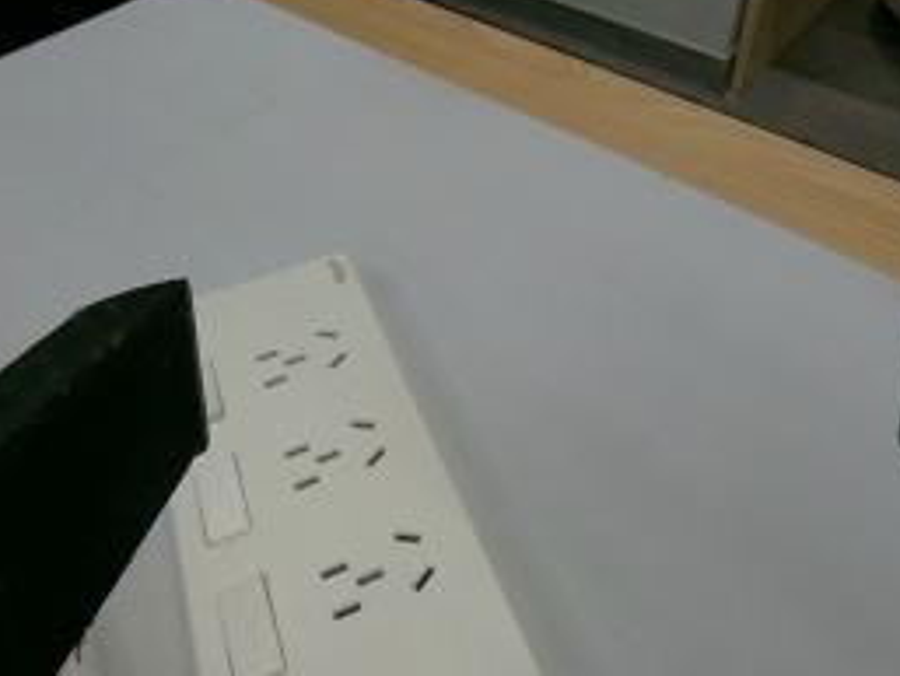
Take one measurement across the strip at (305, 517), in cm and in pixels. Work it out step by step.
Real span ≈ 8.4 cm
Endpoints: (182, 574), (439, 455)
Span in the image = √((439 − 182)² + (574 − 455)²) = 283 px
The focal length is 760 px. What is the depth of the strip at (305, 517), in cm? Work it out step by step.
Distance from the camera = focal length × real span ÷ span in the image = 760 × 8.4 ÷ 283 = 22.6 cm
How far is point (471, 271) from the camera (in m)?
0.344
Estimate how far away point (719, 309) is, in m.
0.324
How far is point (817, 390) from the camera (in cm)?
29.2
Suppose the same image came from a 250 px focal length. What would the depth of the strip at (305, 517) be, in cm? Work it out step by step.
Distance from the camera = focal length × real span ÷ span in the image = 250 × 8.4 ÷ 283 = 7.4 cm
